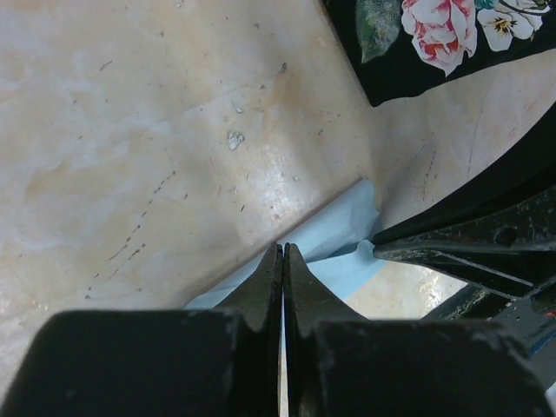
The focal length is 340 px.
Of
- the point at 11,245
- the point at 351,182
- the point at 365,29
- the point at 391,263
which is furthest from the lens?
the point at 391,263

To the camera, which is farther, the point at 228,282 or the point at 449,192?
the point at 449,192

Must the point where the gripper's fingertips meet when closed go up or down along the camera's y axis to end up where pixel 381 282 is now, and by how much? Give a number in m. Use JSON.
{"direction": "down", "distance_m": 0.028}

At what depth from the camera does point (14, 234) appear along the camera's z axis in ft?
0.44

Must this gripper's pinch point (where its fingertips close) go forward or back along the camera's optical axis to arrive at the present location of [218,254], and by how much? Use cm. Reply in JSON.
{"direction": "forward", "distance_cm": 2.1}

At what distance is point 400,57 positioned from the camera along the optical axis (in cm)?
17.5

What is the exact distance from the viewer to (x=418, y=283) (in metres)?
0.23

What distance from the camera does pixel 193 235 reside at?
16.3 cm

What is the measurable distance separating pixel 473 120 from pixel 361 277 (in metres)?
0.13

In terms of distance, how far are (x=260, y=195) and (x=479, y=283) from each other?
127mm

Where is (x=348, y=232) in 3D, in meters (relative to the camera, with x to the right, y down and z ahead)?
(0.039, 0.014, 0.197)

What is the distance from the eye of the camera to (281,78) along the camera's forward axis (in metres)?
0.17

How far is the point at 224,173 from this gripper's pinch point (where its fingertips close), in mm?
49

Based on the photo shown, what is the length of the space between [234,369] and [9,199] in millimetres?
141

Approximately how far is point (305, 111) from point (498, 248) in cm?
10.9

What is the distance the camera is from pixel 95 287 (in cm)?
14.9

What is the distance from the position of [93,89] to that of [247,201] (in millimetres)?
82

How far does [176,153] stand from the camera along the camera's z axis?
0.15 m

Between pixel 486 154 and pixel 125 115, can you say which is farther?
pixel 486 154

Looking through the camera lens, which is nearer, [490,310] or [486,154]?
[486,154]

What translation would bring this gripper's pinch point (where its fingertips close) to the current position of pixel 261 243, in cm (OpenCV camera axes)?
(-1.2, -0.1, 3.0)

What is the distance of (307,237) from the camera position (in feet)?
0.61

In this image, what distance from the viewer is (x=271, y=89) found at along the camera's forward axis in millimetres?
168

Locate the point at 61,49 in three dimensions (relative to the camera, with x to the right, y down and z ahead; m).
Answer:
(-0.086, -0.062, 0.131)

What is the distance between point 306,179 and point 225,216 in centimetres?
4.8

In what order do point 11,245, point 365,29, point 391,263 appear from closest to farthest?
1. point 11,245
2. point 365,29
3. point 391,263

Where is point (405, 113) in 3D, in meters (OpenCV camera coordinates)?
(0.074, -0.058, 0.204)
